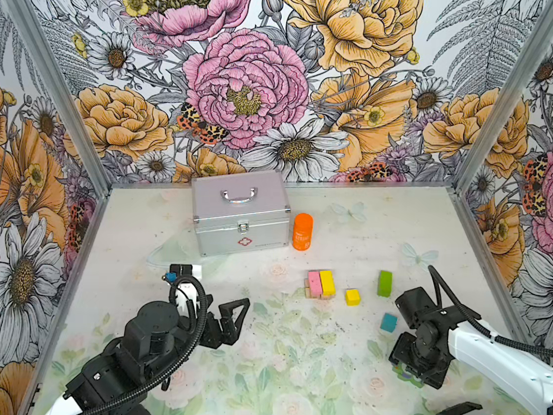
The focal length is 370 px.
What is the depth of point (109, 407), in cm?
46.4
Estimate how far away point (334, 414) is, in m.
0.803
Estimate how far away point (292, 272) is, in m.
1.031
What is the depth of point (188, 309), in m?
0.668
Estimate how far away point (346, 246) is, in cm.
109.0
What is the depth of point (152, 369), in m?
0.546
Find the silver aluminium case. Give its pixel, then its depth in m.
(239, 212), 0.980 m
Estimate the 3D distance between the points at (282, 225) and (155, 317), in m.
0.533
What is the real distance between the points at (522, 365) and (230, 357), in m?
0.586
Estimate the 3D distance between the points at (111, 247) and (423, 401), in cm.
89.5
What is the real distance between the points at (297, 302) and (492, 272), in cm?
59.0
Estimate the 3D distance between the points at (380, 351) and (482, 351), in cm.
36.0
